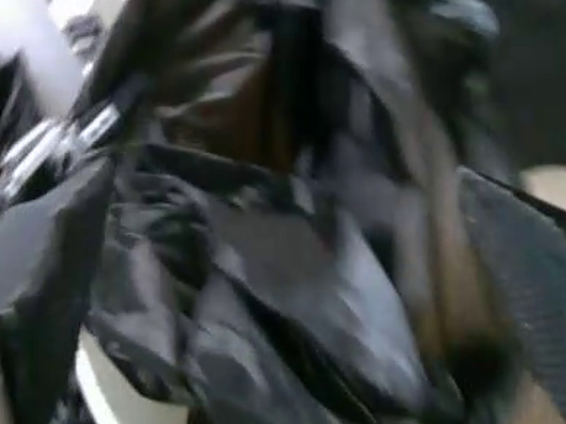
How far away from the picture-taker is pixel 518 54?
14.91 inches

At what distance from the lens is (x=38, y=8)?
1174mm

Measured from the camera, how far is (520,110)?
0.404 m

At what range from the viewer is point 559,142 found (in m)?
0.420

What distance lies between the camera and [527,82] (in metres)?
0.391

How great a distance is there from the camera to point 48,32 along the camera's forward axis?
121.3 centimetres

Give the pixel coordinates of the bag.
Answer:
(293, 264)
